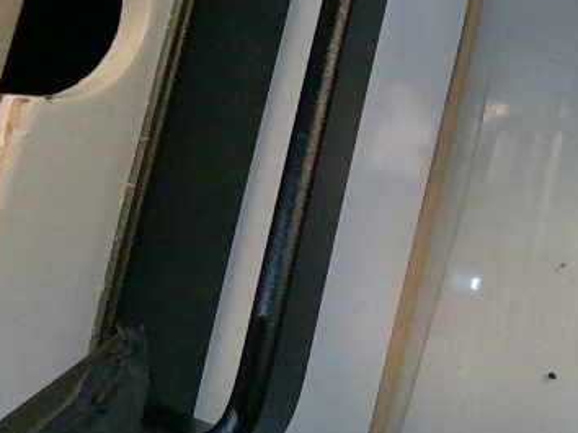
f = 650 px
[INFO] the surface at x=551, y=325 distance from viewpoint: 0.246 m
[INFO] Euclidean the surface at x=551, y=325–the surface at x=151, y=74: 0.188 m
[INFO] the surface at x=265, y=107 distance from lens: 0.136 m
[INFO] farther of the surface at x=151, y=74 and the surface at x=467, y=136: the surface at x=467, y=136
[INFO] depth reading for the surface at x=134, y=149: 0.126 m
